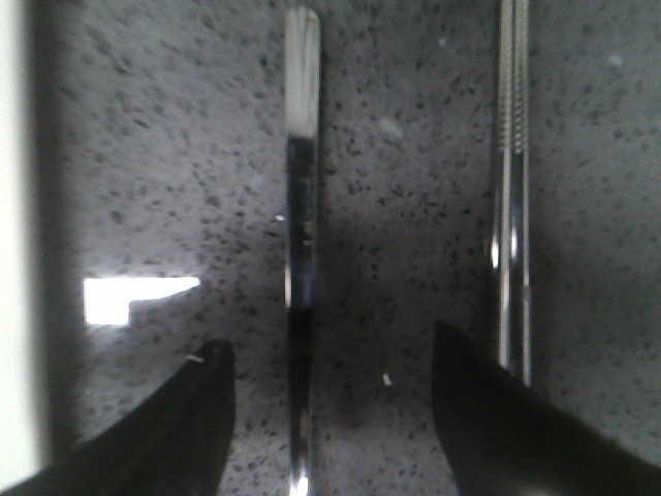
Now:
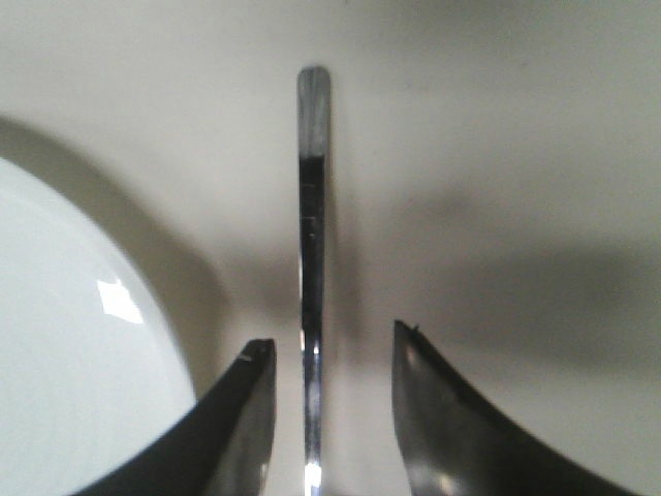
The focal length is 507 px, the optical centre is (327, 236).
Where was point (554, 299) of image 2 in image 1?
out of view
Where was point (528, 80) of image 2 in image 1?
out of view
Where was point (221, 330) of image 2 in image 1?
out of view
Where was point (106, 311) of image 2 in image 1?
out of view
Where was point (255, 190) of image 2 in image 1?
out of view
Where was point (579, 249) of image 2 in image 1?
out of view
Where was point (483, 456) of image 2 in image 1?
on the gripper
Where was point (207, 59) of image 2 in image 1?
out of view
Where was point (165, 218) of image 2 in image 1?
out of view
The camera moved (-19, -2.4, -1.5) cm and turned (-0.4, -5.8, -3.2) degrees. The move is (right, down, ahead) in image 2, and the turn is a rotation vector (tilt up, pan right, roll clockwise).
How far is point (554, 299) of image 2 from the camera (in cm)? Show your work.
Same point in image 1: out of view, so can't triangulate
Estimated depth ≈ 15.5 cm
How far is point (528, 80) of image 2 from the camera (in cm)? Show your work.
Same point in image 1: out of view, so can't triangulate
Estimated depth ≈ 14.5 cm
